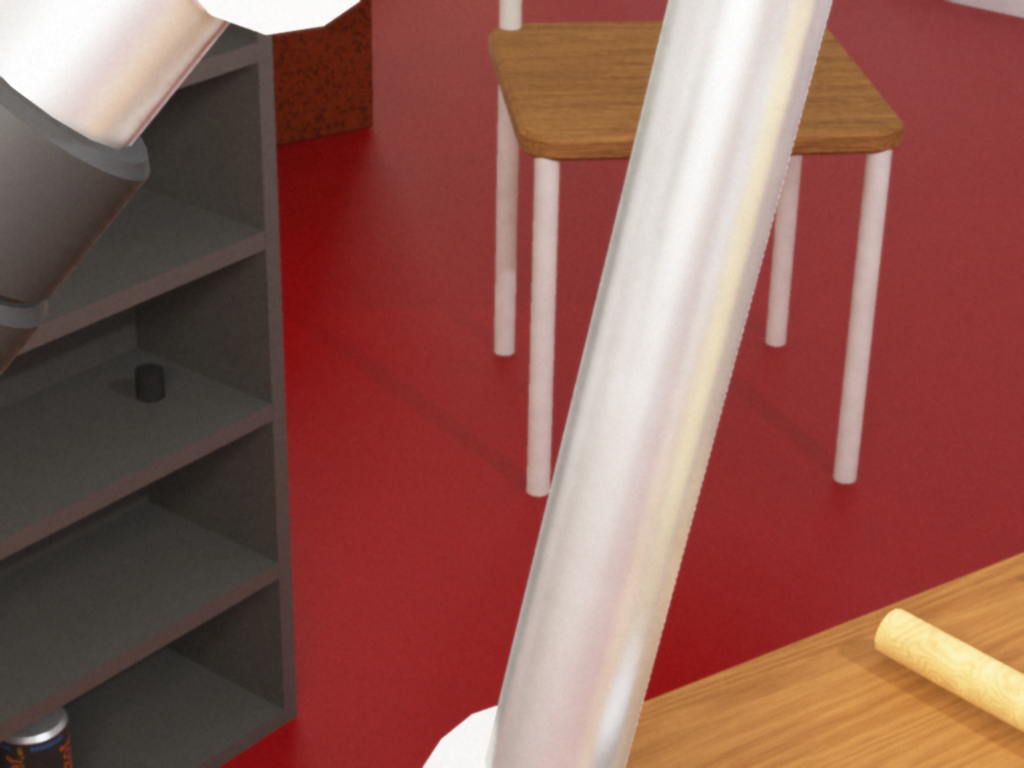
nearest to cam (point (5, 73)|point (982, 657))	point (5, 73)
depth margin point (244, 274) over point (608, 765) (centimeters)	111.9
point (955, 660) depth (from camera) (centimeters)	101.0
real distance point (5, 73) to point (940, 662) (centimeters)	66.3
